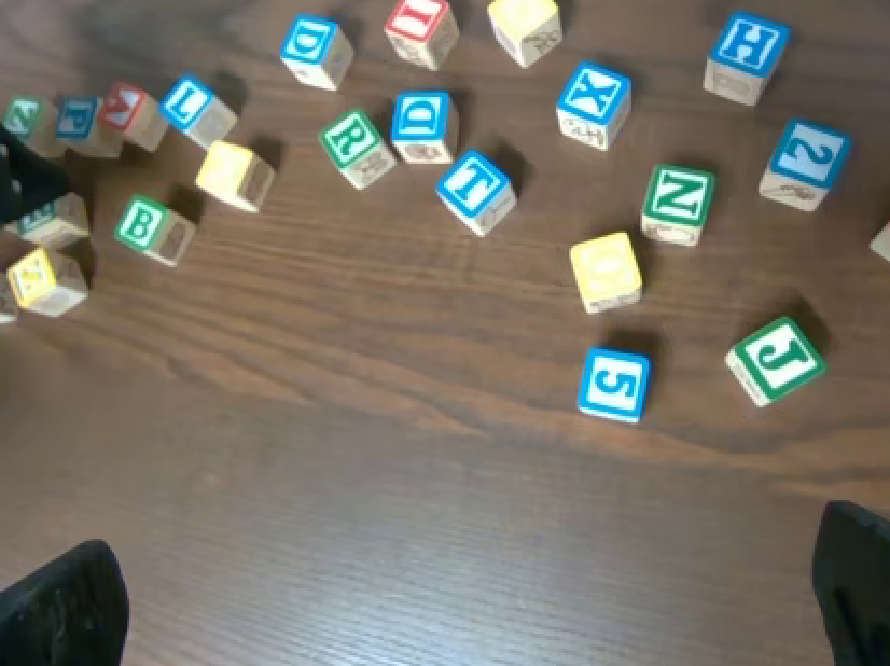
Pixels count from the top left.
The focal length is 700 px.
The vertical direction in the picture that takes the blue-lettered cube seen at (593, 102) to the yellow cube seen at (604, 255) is down.
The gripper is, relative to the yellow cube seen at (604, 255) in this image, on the left.
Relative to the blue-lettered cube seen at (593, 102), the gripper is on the left.
